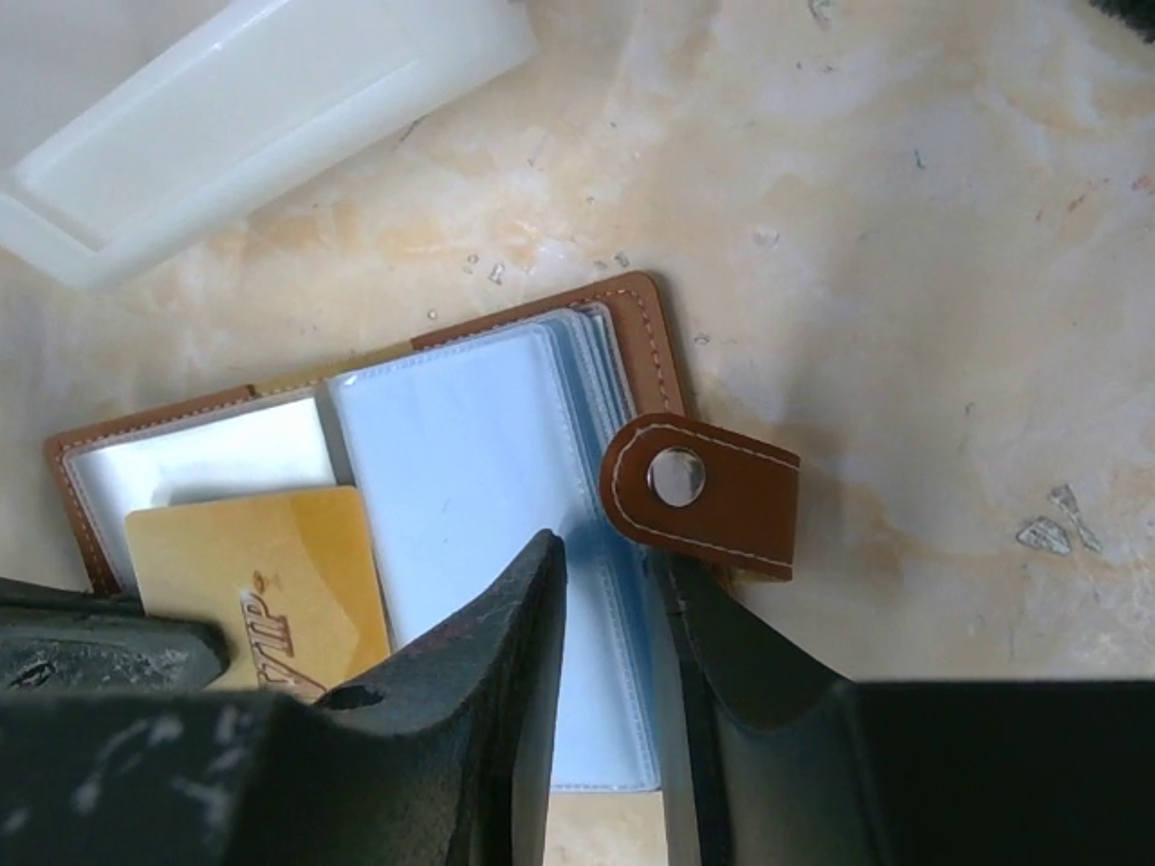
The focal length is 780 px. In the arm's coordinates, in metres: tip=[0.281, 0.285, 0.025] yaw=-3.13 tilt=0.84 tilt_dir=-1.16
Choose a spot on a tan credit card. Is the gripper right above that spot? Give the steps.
Tan credit card: at (255, 563)
Where the gripper would land: (610, 545)
Error right in the image ≈ -0.082 m
Error up in the image ≈ -0.011 m
Image right, in the arm's axes = (cos(yaw), sin(yaw)) = (cos(-3.13), sin(-3.13)) = (-1.000, -0.012)
Image up, in the arm's axes = (-sin(yaw), cos(yaw)) = (0.012, -1.000)
Move = error right × image right + error up × image up = -0.082 × (-1.000, -0.012) + (-0.011) × (0.012, -1.000) = (0.082, 0.012) m
Target = tip + move = (0.281, 0.285) + (0.082, 0.012) = (0.363, 0.297) m
Length of the move = √(0.082² + 0.012²) = 0.083 m
Lined up (within 0.02 m)? 0.083 ≥ 0.02, so no
